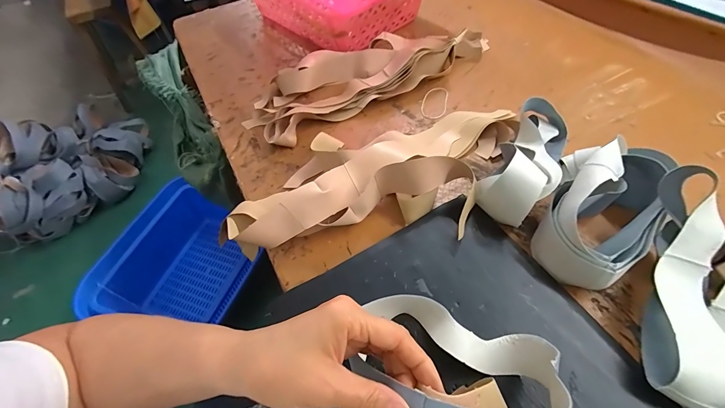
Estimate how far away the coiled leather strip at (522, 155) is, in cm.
45.9
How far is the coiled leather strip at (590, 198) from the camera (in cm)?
40.2
